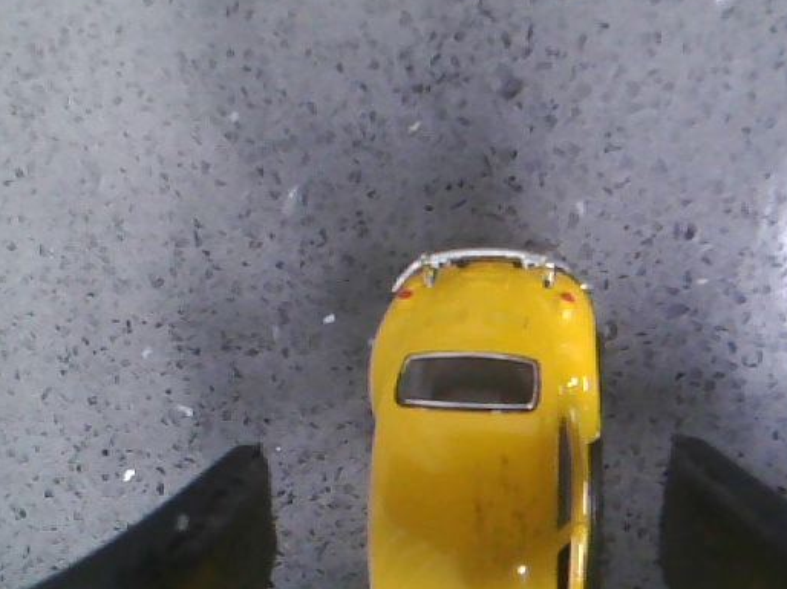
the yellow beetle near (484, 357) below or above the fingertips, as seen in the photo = above
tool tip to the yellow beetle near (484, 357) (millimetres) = 32
